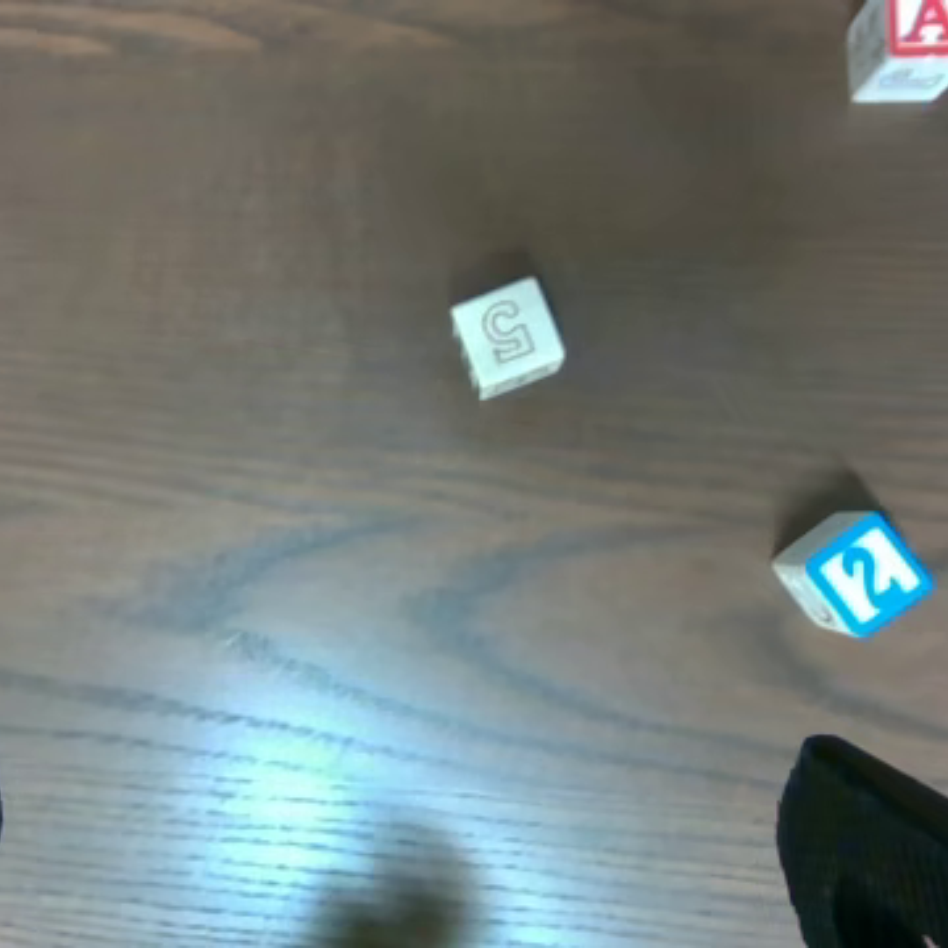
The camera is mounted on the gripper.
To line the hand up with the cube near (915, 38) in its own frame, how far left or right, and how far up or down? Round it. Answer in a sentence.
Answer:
Go 17 centimetres right and 8 centimetres up.
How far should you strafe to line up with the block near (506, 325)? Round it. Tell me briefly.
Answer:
4 centimetres right or so.
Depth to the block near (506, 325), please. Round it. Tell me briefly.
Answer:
Roughly 28 centimetres from the viewpoint.
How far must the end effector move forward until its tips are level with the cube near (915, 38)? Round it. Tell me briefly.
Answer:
Still 24 centimetres.
